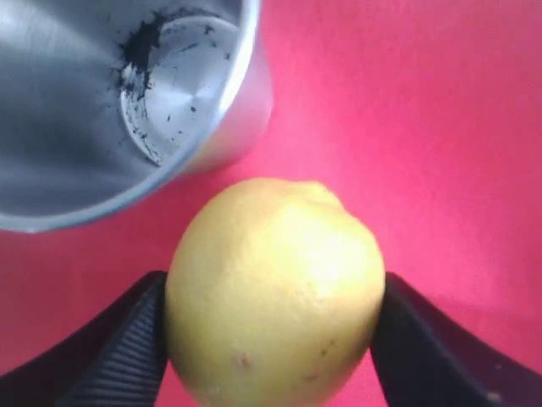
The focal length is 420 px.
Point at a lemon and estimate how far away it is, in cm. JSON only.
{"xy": [275, 284], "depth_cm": 8.9}
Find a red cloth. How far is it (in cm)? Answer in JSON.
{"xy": [409, 108], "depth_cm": 13.2}
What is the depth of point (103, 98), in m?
0.14
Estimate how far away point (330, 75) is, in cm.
13.6
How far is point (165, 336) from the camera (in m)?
0.11
